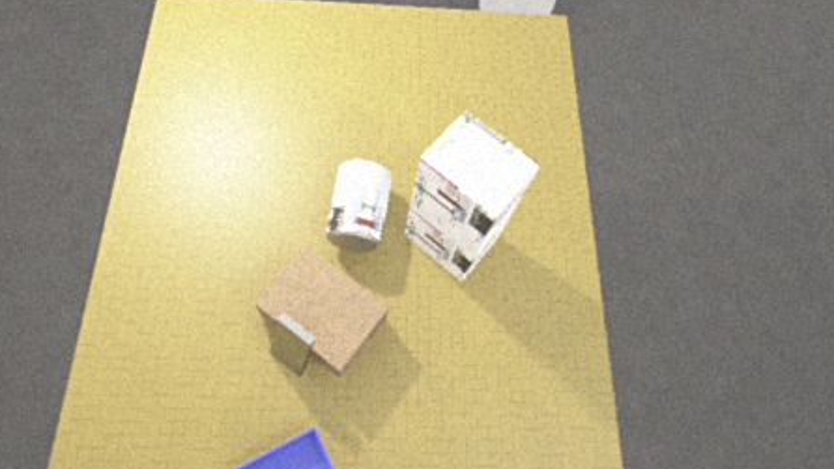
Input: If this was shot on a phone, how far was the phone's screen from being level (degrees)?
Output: 21
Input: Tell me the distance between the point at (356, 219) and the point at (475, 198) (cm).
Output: 20.9
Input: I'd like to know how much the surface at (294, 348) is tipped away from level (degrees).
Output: 72
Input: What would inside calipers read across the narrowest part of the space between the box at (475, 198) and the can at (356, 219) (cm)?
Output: 3.0
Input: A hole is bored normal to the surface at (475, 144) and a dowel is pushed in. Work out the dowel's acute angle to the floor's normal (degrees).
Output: 0
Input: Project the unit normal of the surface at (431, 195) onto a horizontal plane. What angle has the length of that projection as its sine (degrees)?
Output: 90
